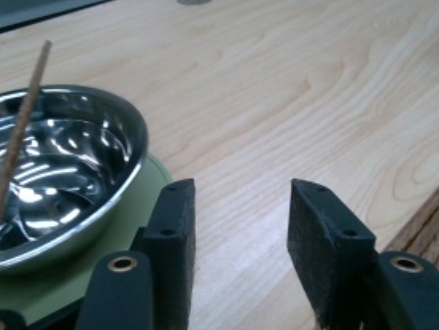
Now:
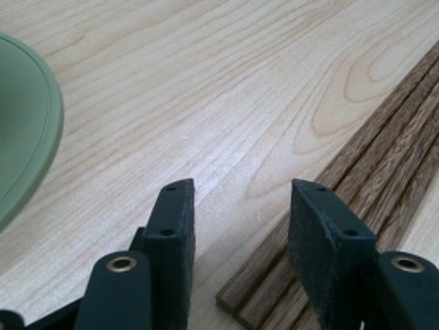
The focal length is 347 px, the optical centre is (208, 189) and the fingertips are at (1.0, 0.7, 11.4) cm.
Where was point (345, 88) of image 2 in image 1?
[393, 189]
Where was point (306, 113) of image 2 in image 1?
[361, 210]
